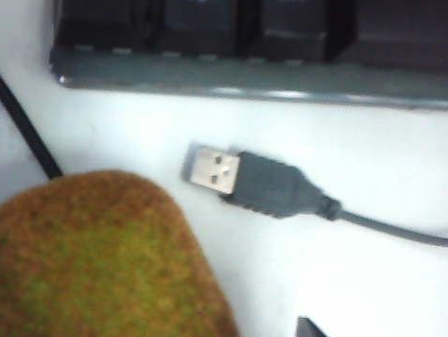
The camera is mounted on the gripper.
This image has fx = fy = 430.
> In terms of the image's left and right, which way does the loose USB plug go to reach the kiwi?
Left
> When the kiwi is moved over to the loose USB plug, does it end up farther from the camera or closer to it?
Farther
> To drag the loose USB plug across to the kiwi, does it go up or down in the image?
Down
